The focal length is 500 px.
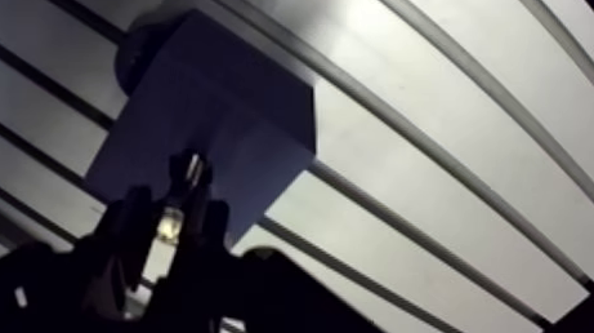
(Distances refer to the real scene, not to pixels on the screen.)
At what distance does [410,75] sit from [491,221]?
117 millimetres

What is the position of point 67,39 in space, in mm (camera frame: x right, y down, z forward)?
(-125, -70, 243)

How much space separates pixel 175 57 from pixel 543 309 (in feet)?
1.082

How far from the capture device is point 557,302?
0.341m

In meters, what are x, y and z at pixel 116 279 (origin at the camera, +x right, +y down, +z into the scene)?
(-0.049, 0.031, 0.127)

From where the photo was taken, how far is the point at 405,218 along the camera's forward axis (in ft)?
1.012

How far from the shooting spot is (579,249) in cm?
31.3

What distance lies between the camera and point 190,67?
18.2cm

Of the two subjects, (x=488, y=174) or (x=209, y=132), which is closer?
(x=209, y=132)

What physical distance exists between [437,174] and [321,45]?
0.339 feet

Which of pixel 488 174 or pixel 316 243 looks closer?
pixel 488 174

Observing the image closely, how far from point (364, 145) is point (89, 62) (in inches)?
6.27

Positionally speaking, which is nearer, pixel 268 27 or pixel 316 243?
pixel 268 27

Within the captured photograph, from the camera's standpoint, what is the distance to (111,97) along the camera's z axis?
0.261m

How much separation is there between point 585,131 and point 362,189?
146 millimetres

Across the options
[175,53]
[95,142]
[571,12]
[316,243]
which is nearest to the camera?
[175,53]

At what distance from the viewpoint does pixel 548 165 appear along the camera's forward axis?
10.97 inches

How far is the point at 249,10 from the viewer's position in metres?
0.241

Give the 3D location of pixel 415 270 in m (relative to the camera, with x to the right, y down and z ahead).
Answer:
(0.080, 0.070, 0.322)

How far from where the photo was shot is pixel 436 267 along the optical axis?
1.054ft

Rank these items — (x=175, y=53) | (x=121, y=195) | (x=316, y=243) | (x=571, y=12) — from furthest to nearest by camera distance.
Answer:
(x=316, y=243) → (x=571, y=12) → (x=121, y=195) → (x=175, y=53)

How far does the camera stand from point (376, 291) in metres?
0.338

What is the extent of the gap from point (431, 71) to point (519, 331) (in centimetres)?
23.9
